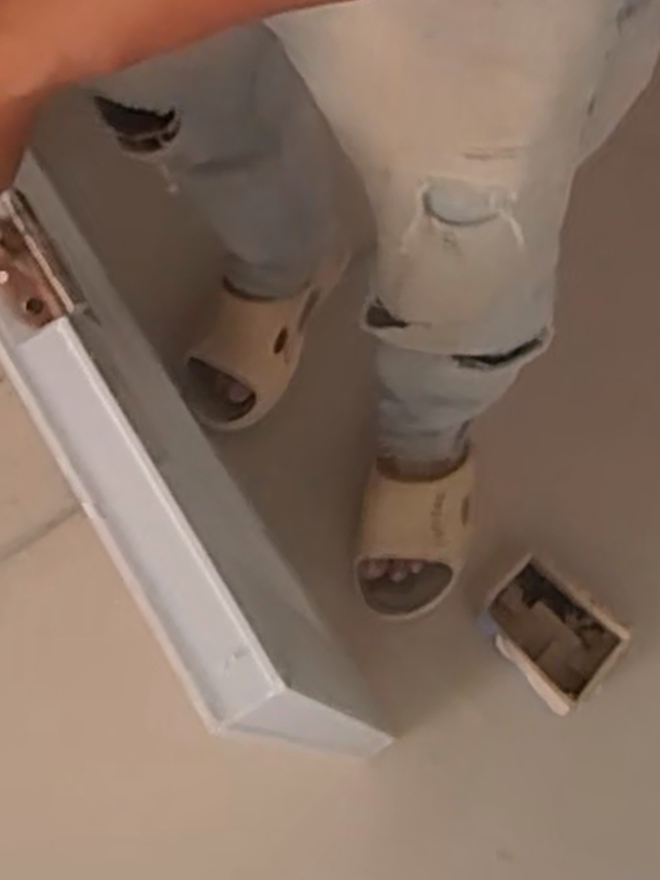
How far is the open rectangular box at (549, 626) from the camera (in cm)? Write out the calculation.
Endpoints: (496, 586), (602, 678)
True span ≈ 13.2 cm
Span in the image = √((602 − 496)² + (678 − 586)²) = 140 px
Focal length ≈ 1070 px
Distance from the camera = focal length × true span / span in the image = 1070 × 13.2 / 140 = 100.9 cm
